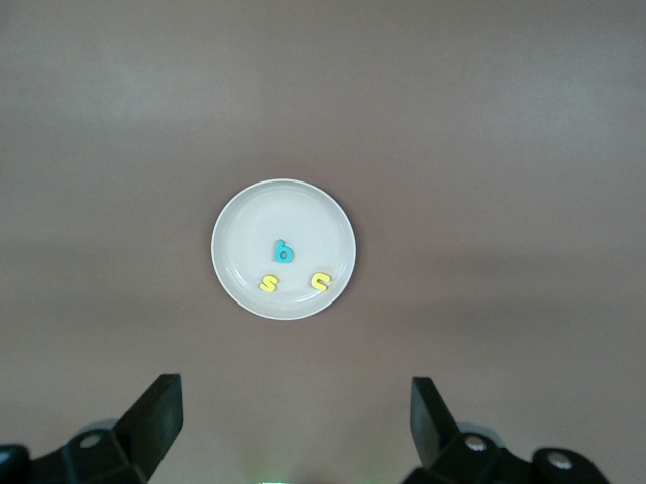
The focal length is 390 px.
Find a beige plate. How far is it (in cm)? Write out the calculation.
Pixel: (228, 264)
Opposite edges: (211, 249), (356, 249)
Span in pixels = 356 - 211 = 145 px
Actual span ≈ 20.1 cm
Distance from the camera = focal length * actual span / span in pixels = 390 * 20.1 / 145 = 54.1 cm
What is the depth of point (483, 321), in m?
0.579
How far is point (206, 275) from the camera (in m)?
0.571
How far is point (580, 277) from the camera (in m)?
0.563
